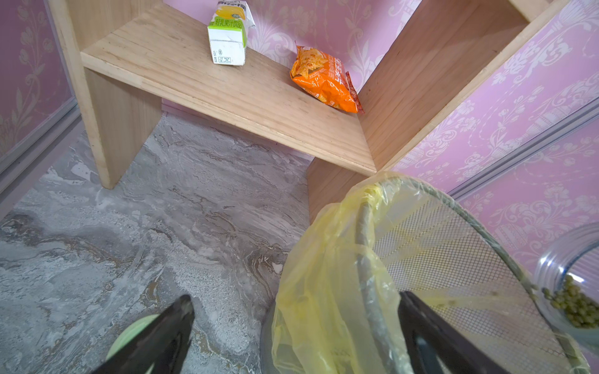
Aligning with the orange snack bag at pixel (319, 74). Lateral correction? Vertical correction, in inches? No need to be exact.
To aim the arm at the orange snack bag, jog it 1 in to the right and 3 in up.
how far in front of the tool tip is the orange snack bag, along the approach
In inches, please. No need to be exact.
To be level with the orange snack bag, the gripper must still advance 13 in.
